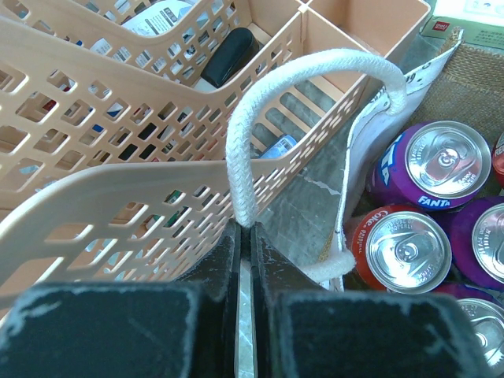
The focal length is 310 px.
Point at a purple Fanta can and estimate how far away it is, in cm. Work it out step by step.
Location: (436, 165)
Opposite edges: (429, 123), (429, 209)
Size in the image = 209 - 123 = 86 px
Real size ~ 6.0 cm
Distance from the camera = focal length * real size / size in the image = 310 * 6.0 / 86 = 21.6 cm
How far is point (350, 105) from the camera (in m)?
0.286
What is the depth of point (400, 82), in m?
0.169
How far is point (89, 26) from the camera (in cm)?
21.8
